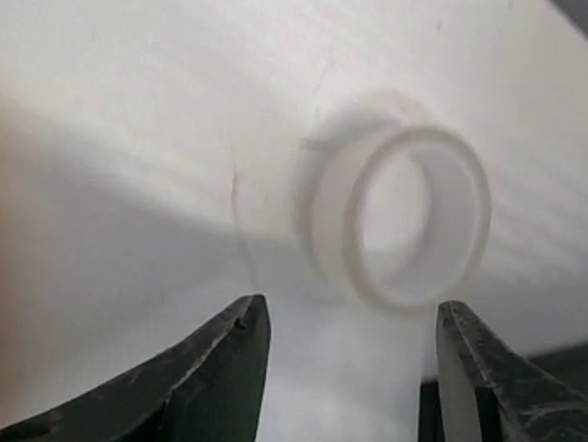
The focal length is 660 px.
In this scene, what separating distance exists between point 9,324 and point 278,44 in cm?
8.8

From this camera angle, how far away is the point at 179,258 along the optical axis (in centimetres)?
16.1

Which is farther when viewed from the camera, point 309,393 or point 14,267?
point 309,393

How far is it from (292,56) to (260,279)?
0.186 ft

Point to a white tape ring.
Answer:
[400, 213]

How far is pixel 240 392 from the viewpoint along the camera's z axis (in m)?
0.125

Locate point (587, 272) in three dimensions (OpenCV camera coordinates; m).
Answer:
(0.108, 0.019, 0.232)

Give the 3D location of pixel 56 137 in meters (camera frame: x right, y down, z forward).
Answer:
(-0.049, -0.017, 0.146)

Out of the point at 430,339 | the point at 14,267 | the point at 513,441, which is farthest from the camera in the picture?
the point at 430,339

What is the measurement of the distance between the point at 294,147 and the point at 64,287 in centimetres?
6.4

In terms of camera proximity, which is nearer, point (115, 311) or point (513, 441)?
point (513, 441)

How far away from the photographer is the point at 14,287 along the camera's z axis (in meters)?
0.145

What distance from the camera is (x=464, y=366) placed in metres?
0.103

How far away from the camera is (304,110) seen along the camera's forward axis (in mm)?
172

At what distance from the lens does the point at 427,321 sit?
0.653 feet

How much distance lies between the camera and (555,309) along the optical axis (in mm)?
226

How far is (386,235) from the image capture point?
0.616 feet

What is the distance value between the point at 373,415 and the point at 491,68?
111mm
